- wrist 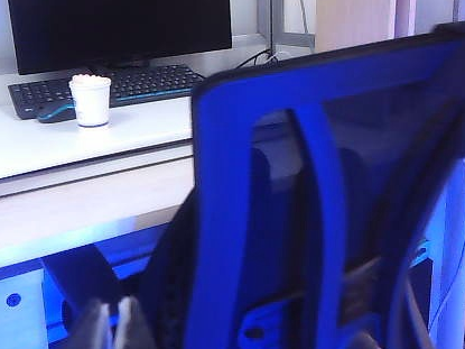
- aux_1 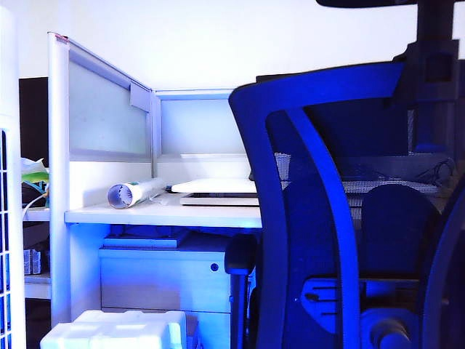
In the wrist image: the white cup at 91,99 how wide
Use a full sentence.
Measured across, the white cup at 91,99 comes to 2.7 inches.

